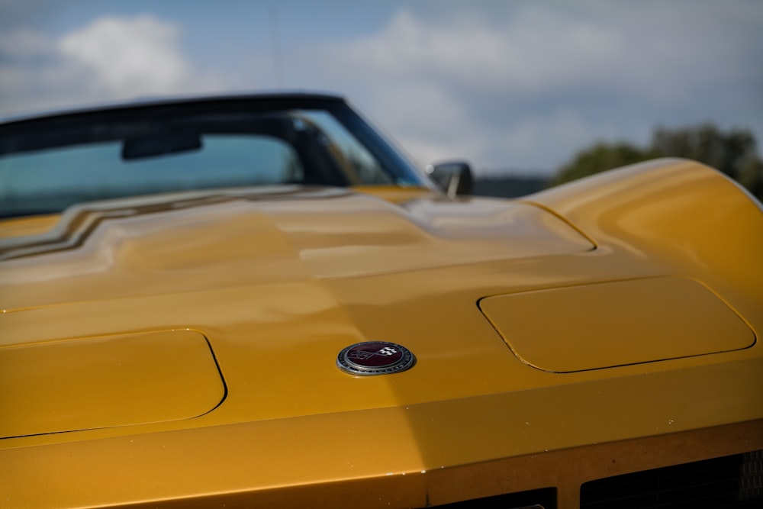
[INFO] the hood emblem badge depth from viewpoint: 1.4 metres
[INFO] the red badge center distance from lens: 1.5 metres
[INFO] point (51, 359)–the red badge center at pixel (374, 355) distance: 0.4 metres
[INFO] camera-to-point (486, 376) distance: 1.4 metres
